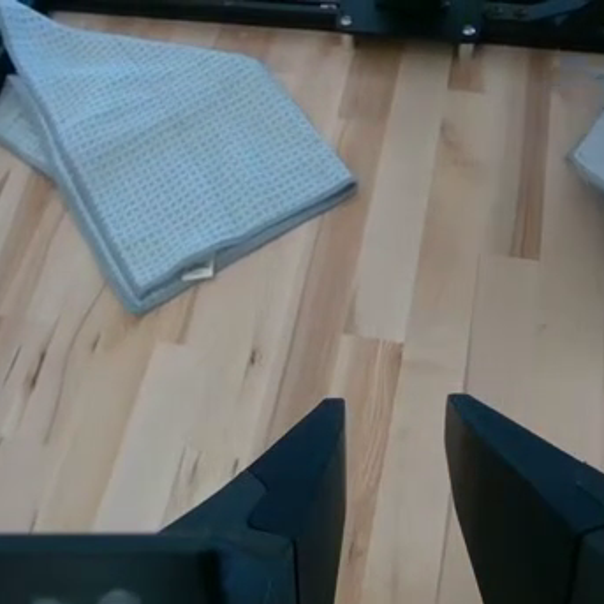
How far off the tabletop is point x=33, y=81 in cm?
about 1.9 centimetres
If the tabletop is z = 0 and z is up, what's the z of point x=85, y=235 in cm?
about 0.0 centimetres
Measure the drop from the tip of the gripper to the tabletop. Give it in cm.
about 26.4 centimetres
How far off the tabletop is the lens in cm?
about 37.3 centimetres
